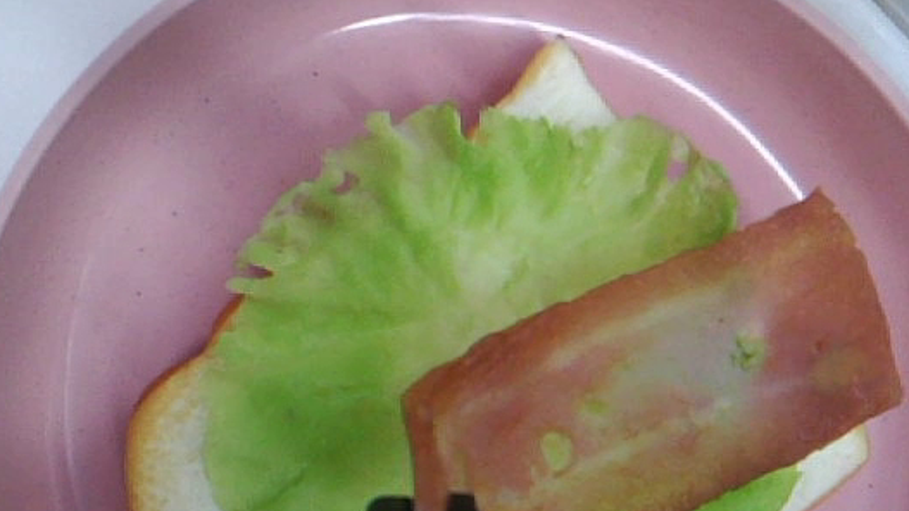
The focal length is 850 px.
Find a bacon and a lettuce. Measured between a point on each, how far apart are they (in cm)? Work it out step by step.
Bacon: pixel (594, 422), depth ≈ 12.9 cm
Lettuce: pixel (428, 237), depth ≈ 16.6 cm
Gap across the image ≈ 4.0 cm
Depth gap = 16.6 − 12.9 = 3.7 cm
Distance = √(gap across the image² + depth gap²) = √(4.0² + 3.7²) = 5.4 cm
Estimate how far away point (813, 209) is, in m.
0.14
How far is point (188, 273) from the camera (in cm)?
18.5
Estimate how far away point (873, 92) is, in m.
0.18
